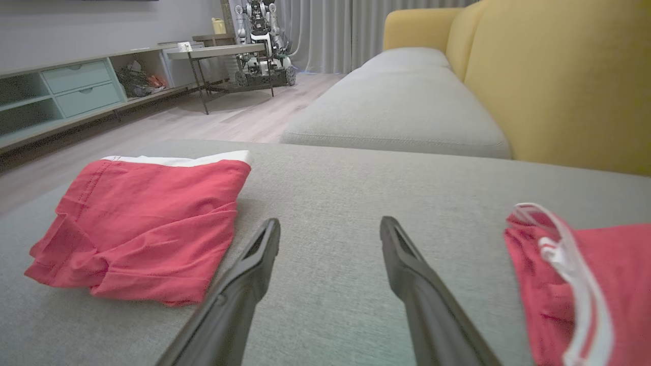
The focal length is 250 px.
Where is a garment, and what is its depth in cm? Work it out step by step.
Position in the image: (138, 224)
Edges: (56, 208), (234, 231)
Span in pixels = √((234 - 56)² + (231 - 208)²) = 179 px
Physical span ≈ 16.0 cm
Depth = focal length × physical span / span in pixels = 250 × 16.0 / 179 = 22.3 cm
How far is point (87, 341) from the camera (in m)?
0.180
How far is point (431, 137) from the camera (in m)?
0.558
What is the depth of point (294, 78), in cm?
300.1
